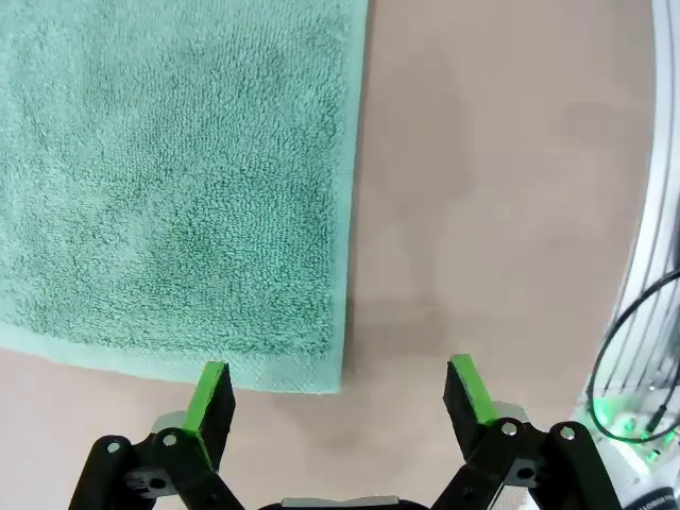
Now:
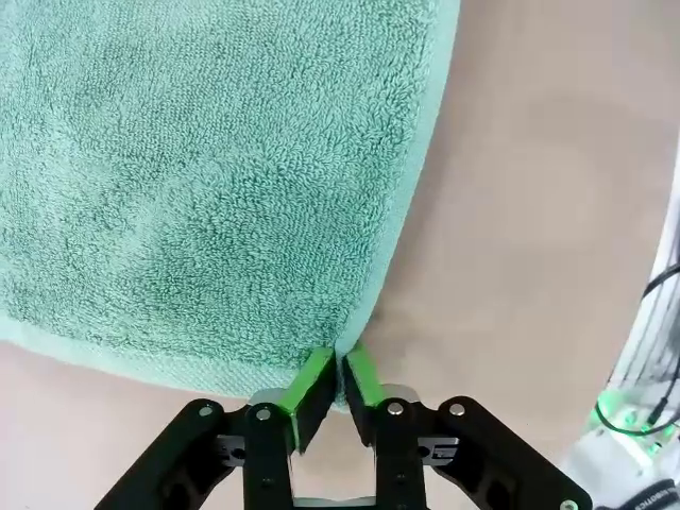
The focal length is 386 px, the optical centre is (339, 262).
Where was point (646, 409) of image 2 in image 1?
[645, 416]
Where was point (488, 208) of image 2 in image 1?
[445, 221]
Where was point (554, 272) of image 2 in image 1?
[517, 281]
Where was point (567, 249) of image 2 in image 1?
[531, 258]
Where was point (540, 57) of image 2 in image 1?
[495, 73]
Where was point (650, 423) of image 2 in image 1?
[649, 430]
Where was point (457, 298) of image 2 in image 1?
[419, 306]
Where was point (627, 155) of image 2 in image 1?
[593, 164]
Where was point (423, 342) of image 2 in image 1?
[389, 347]
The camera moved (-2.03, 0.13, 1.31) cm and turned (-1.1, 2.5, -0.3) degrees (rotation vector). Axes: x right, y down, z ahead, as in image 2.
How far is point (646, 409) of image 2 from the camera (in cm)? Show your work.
In image 1: (645, 416)
Lens distortion: too large to triangulate
Depth ≈ 33.7 cm
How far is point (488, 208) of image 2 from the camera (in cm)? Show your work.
In image 1: (445, 221)
Lens distortion: too large to triangulate
Depth ≈ 13.8 cm
